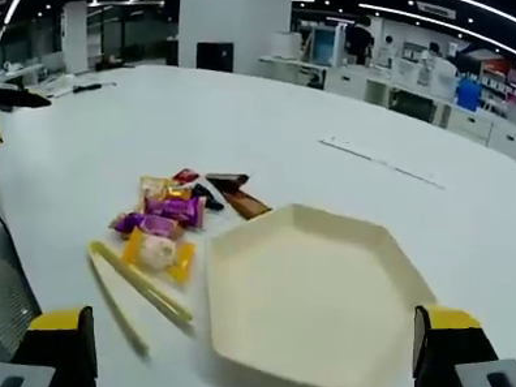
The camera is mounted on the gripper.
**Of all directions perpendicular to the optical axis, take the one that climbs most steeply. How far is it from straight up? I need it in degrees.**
32

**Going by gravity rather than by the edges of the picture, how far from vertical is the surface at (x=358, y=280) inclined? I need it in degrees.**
90

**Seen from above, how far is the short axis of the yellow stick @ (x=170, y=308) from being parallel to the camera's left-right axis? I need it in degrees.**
62

